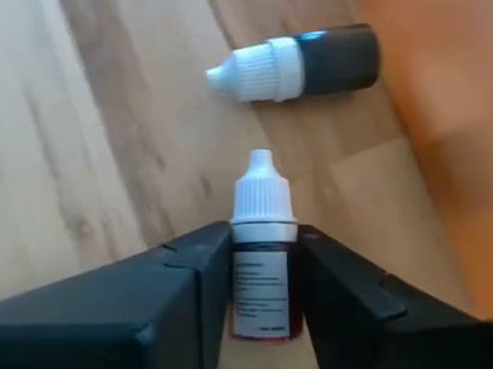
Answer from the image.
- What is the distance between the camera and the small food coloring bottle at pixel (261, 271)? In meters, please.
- I'd say 0.091 meters.
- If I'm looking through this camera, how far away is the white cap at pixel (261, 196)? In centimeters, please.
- Estimated at 9.6 centimeters.
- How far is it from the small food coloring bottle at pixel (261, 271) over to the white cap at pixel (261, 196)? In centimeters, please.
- Roughly 1.8 centimeters.
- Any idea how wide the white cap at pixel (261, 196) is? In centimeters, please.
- 1.4 centimeters
